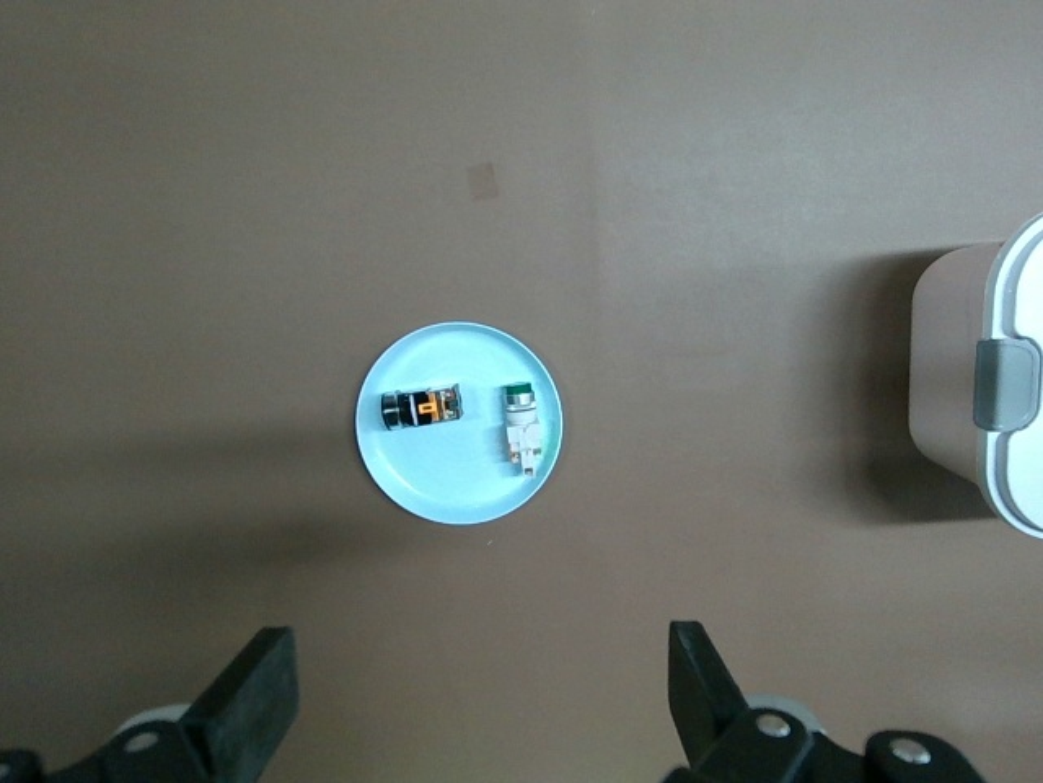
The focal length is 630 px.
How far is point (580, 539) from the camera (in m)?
0.603
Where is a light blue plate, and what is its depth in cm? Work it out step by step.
Pixel: (460, 493)
Edges: (354, 423), (563, 423)
Size in the image = 563 − 354 = 209 px
Real size ≈ 18.9 cm
Distance = focal length × real size / size in the image = 630 × 18.9 / 209 = 57.0 cm
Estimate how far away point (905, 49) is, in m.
0.543
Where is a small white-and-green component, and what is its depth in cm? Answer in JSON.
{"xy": [523, 428], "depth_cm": 55.2}
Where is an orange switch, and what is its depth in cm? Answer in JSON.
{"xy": [421, 406], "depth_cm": 55.1}
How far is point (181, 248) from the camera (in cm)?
55.7
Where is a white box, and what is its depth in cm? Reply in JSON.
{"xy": [1014, 490], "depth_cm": 44.2}
